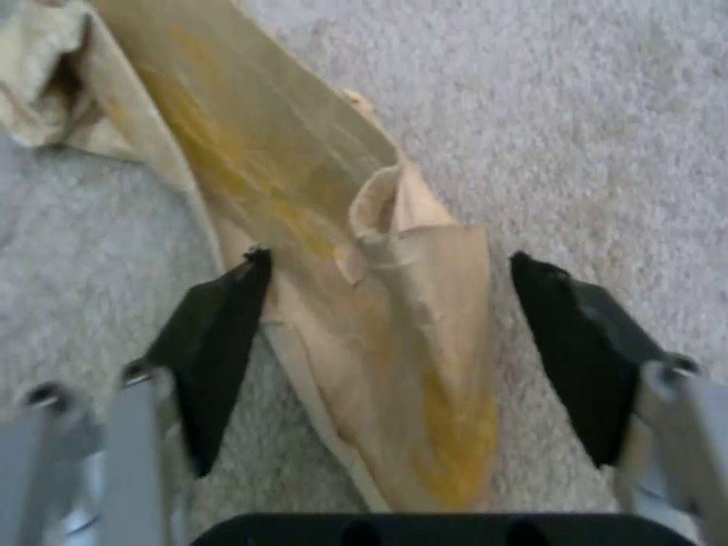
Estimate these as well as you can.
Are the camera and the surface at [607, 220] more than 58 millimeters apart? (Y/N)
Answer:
Y
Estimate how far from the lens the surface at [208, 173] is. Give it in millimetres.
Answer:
138 millimeters
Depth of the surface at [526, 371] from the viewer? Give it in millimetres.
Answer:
126 millimeters
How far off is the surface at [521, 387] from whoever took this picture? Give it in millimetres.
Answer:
124 millimeters
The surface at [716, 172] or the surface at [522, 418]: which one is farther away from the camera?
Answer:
the surface at [716, 172]
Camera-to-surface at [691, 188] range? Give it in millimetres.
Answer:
147 millimeters
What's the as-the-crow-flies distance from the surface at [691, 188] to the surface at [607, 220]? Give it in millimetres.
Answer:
41 millimeters
